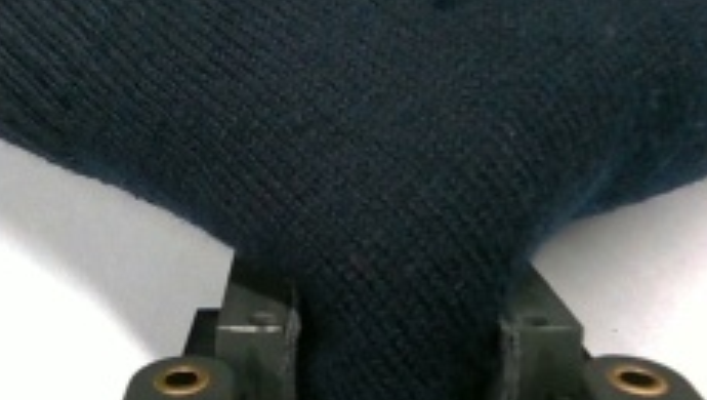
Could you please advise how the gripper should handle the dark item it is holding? Gently, without snagging it
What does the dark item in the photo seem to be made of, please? Knitted fabric
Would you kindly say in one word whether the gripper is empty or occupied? Occupied
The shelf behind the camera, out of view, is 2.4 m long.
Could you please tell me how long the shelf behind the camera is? 2.4 m
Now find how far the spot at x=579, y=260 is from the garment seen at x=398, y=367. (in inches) 2.8 inches
